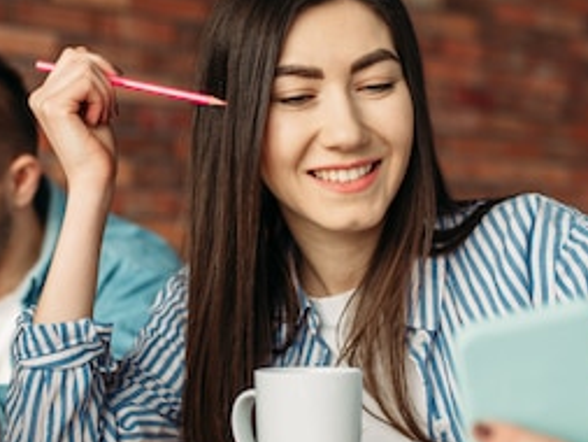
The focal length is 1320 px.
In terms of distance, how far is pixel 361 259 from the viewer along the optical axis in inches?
58.2

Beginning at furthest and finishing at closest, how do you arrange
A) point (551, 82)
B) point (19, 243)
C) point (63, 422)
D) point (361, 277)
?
point (551, 82) → point (19, 243) → point (361, 277) → point (63, 422)

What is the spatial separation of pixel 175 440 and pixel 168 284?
0.24 m

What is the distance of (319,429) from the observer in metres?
1.03

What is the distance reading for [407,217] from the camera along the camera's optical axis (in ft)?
4.72

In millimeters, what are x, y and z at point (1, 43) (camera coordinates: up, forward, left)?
(406, 2987, 668)

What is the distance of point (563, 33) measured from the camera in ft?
14.7

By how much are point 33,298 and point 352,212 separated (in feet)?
2.95

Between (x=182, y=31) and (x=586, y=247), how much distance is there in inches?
86.3

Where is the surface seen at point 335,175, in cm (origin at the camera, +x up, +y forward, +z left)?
(5, 139, -4)

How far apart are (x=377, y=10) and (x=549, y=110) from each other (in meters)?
3.09

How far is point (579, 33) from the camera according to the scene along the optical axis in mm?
4539

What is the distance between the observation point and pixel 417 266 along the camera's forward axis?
1.42 meters

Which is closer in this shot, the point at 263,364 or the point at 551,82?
the point at 263,364

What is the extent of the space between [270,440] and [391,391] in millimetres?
318

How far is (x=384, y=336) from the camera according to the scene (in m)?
1.36

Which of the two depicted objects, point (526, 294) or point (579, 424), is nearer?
point (579, 424)

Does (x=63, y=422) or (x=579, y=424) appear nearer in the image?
(x=579, y=424)

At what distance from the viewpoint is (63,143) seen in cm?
139

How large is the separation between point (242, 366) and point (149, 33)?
206 cm

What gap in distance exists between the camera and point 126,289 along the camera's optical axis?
6.52 ft

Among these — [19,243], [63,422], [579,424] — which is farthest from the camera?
[19,243]

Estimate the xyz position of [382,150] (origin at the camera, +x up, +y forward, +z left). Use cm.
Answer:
(7, 140, -9)
